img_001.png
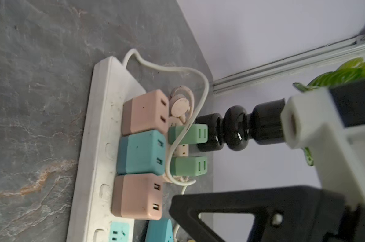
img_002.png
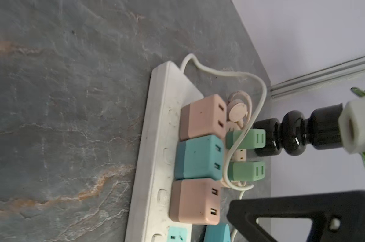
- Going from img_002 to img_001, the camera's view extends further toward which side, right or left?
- Right
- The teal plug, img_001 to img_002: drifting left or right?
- Right
